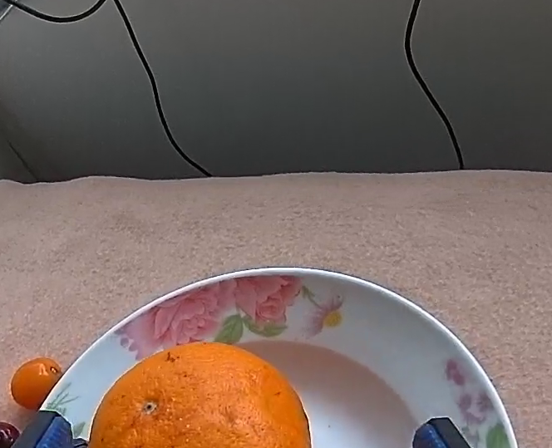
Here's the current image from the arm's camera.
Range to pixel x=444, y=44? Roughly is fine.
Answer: The distance between the lens and pixel x=444, y=44 is 33 centimetres.
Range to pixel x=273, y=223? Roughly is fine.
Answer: The distance between the lens and pixel x=273, y=223 is 26 centimetres.
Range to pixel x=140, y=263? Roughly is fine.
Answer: The distance between the lens and pixel x=140, y=263 is 27 centimetres.
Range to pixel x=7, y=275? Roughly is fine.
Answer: The distance between the lens and pixel x=7, y=275 is 29 centimetres.
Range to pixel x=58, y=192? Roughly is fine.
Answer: The distance between the lens and pixel x=58, y=192 is 34 centimetres.
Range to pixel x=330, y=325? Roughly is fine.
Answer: The distance between the lens and pixel x=330, y=325 is 18 centimetres.
